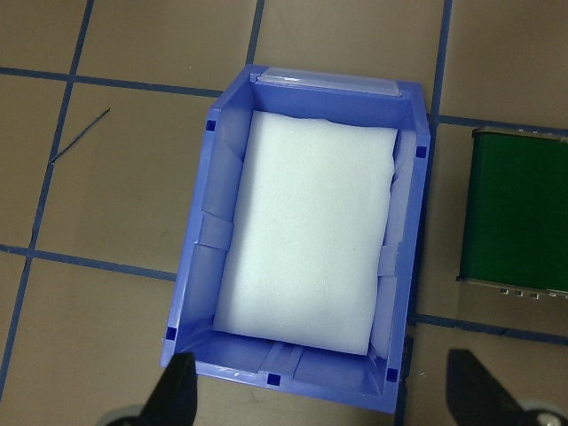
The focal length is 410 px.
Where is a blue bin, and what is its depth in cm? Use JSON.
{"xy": [358, 381], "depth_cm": 36.8}
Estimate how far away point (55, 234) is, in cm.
53.2
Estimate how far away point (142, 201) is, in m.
0.525
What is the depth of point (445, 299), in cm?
47.1
